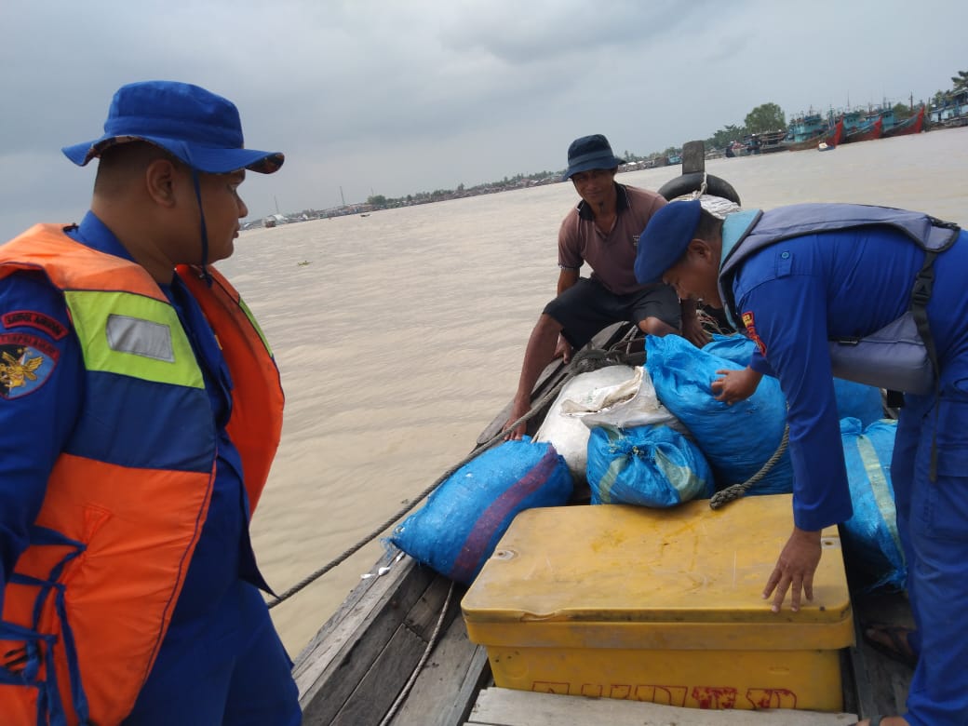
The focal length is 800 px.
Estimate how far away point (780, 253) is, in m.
1.299
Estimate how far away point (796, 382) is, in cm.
127.1
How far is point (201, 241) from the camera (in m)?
1.219
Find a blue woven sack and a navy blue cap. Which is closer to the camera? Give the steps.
Blue woven sack: at (481, 506), depth ≈ 190.9 cm
Navy blue cap: at (178, 128), depth ≈ 115.9 cm
Comparison: 115.9 < 190.9
Closer: navy blue cap
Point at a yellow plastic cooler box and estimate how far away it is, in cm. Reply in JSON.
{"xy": [659, 608], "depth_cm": 140.4}
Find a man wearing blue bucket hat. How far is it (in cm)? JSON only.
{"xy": [610, 270], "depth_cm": 298.1}
